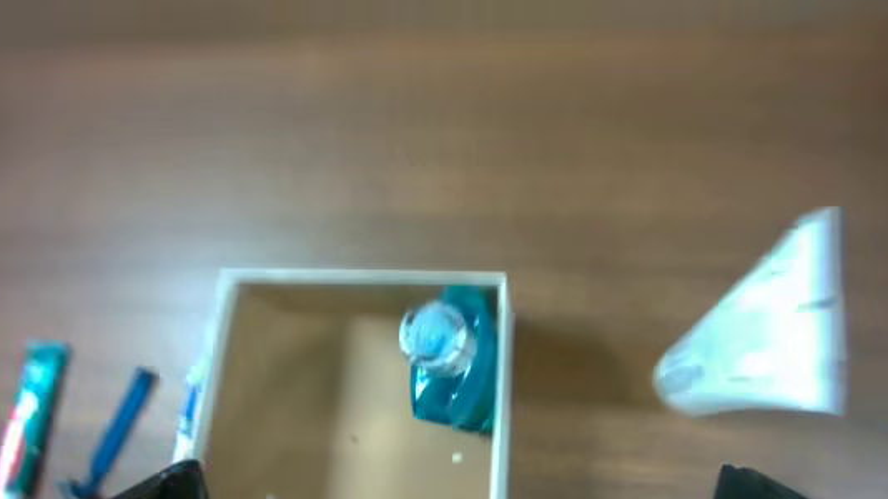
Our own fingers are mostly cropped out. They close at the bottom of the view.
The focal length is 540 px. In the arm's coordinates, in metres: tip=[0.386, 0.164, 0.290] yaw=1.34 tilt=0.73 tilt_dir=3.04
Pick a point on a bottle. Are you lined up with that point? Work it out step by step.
Bottle: pixel (446, 360)
Where the gripper would land if it went straight down: (520, 462)
Gap right in the image ≈ -0.029 m
Gap up in the image ≈ 0.047 m
Image right, in the arm's axes = (cos(yaw), sin(yaw)) = (cos(1.34), sin(1.34)) = (0.229, 0.973)
Image up, in the arm's axes = (-sin(yaw), cos(yaw)) = (-0.973, 0.229)
Move = gap right * image right + gap up * image up = -0.029 * (0.229, 0.973) + 0.047 * (-0.973, 0.229) = (-0.052, -0.017) m
Target = tip + move = (0.386, 0.164) + (-0.052, -0.017) = (0.334, 0.147) m
Length of the move = sqrt((-0.052)^2 + (-0.017)^2) = 0.055 m
Lined up (within 0.02 m)? 0.055 >= 0.02, so no
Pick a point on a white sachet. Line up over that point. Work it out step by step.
White sachet: pixel (764, 326)
Where the gripper would land if it went straight down: (520, 462)
Gap right in the image ≈ 0.112 m
Gap up in the image ≈ 0.060 m
Image right, in the arm's axes = (cos(yaw), sin(yaw)) = (cos(1.34), sin(1.34)) = (0.229, 0.973)
Image up, in the arm's axes = (-sin(yaw), cos(yaw)) = (-0.973, 0.229)
Move = gap right * image right + gap up * image up = 0.112 * (0.229, 0.973) + 0.060 * (-0.973, 0.229) = (-0.033, 0.123) m
Target = tip + move = (0.386, 0.164) + (-0.033, 0.123) = (0.353, 0.287) m
Length of the move = sqrt((-0.033)^2 + 0.123^2) = 0.127 m
Lined up before moving (within 0.02 m)? 0.127 >= 0.02, so no
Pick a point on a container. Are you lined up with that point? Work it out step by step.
Container: pixel (363, 278)
Where the gripper would land if it went straight down: (520, 462)
Gap right in the image ≈ -0.096 m
Gap up in the image ≈ 0.111 m
Image right, in the arm's axes = (cos(yaw), sin(yaw)) = (cos(1.34), sin(1.34)) = (0.229, 0.973)
Image up, in the arm's axes = (-sin(yaw), cos(yaw)) = (-0.973, 0.229)
Move = gap right * image right + gap up * image up = -0.096 * (0.229, 0.973) + 0.111 * (-0.973, 0.229) = (-0.130, -0.068) m
Target = tip + move = (0.386, 0.164) + (-0.130, -0.068) = (0.256, 0.096) m
Length of the move = sqrt((-0.130)^2 + (-0.068)^2) = 0.147 m
Lined up (within 0.02 m)? 0.147 >= 0.02, so no
